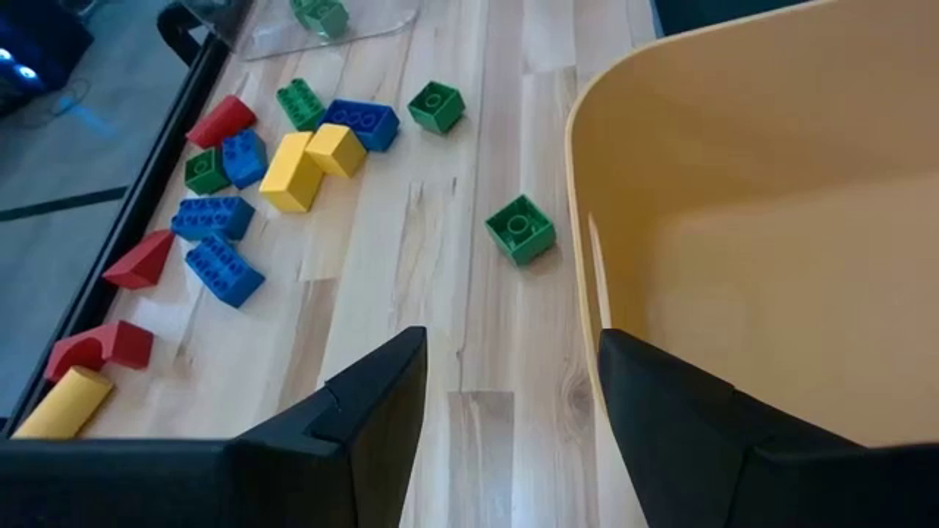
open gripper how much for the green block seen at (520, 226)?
About 1.4 in.
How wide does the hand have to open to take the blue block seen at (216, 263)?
About 1.3 in.
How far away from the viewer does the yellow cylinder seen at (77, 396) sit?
About 13.1 in.
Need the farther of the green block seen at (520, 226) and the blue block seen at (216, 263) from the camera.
The blue block.
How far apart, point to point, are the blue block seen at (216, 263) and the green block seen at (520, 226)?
About 9.2 in.
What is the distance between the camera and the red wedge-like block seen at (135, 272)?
About 15.2 in.
